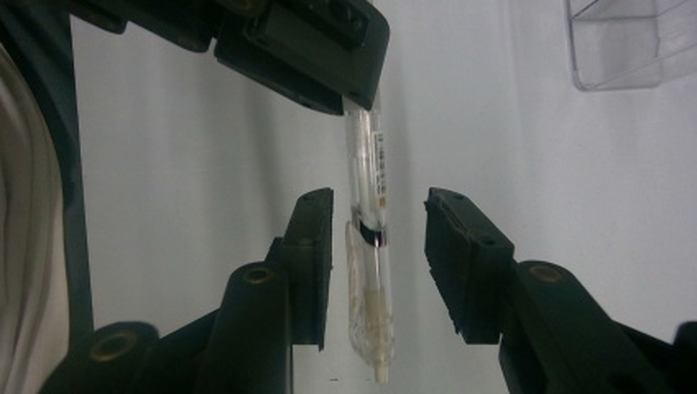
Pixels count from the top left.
For this image, determine the depth of point (581, 36). [inches]
8.3 inches

How much distance separates the camera from point (660, 302)? [inches]
8.3 inches

Can you tell how far point (124, 169) is from the camera? [inches]
7.4 inches

Any idea how far the box located at (628, 41) is from point (38, 325)? [inches]
14.8 inches

Please report the distance between the lens and the box located at (628, 41). [inches]
8.4 inches

How far into the scene is point (38, 325), counting from the camera? [inches]
7.6 inches

Depth check: which is nearer the camera, point (331, 105) or point (107, 156)?
point (331, 105)

How much distance separates the camera from point (153, 204)? [inches]
7.4 inches

